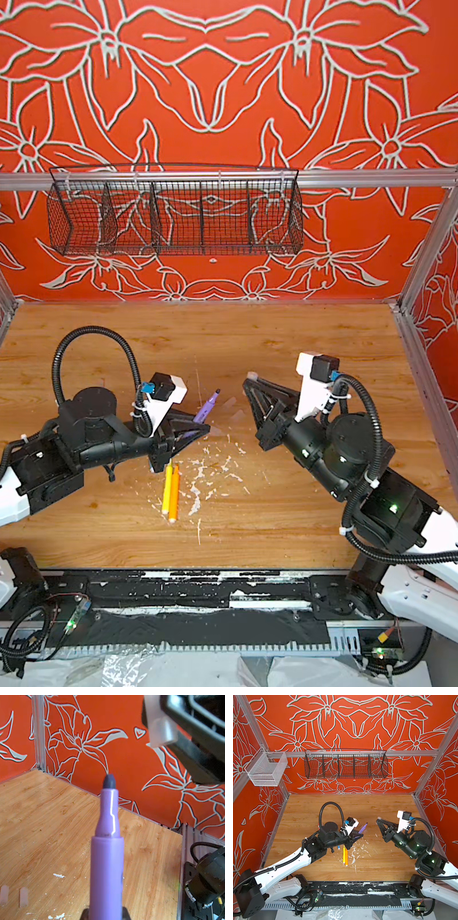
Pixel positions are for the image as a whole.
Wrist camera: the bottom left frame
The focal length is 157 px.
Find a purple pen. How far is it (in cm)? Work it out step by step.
Pixel: (106, 862)
Edges: (90, 865), (123, 867)
Apparent span = √((123 − 90)² + (867 − 865)²) = 33 px
Actual span ≈ 1.4 cm
Distance = focal length × actual span ÷ apparent span = 157 × 1.4 ÷ 33 = 6.7 cm
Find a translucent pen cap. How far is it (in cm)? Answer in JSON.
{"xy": [162, 729], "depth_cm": 8.8}
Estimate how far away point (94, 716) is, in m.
0.597
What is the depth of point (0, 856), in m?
0.397
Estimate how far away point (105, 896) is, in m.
0.064
